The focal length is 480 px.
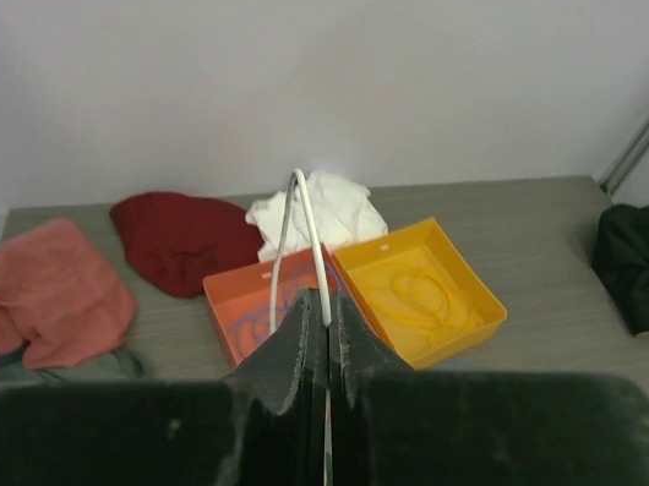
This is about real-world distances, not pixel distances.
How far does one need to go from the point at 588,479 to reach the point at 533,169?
3.327ft

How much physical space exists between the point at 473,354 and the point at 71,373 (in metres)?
0.524

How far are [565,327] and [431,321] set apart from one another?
216mm

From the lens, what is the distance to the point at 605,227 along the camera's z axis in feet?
2.596

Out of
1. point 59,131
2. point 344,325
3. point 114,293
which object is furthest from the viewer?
point 59,131

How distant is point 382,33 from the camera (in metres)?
0.668

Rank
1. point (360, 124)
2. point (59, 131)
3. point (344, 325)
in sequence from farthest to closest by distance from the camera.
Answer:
1. point (360, 124)
2. point (59, 131)
3. point (344, 325)

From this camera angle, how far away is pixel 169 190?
32.15 inches

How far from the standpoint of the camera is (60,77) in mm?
633

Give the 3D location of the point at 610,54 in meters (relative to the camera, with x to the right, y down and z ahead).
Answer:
(0.465, -0.307, 0.763)

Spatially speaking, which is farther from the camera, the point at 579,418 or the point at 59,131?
the point at 59,131

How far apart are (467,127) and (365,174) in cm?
19.5

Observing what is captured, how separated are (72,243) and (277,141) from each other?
0.334m

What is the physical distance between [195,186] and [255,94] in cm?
20.4

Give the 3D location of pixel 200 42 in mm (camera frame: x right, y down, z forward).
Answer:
(-163, -263, 632)

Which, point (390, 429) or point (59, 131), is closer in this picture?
point (390, 429)

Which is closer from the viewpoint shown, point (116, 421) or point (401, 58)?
point (116, 421)

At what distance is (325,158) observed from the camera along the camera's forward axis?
32.55 inches

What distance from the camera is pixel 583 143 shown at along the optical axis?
3.010ft

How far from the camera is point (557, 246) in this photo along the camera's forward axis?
84.9 cm

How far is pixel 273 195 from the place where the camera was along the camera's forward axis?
2.837 feet

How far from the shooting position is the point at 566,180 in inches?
38.34

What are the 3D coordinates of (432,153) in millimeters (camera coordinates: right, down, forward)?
(196, -161, 863)
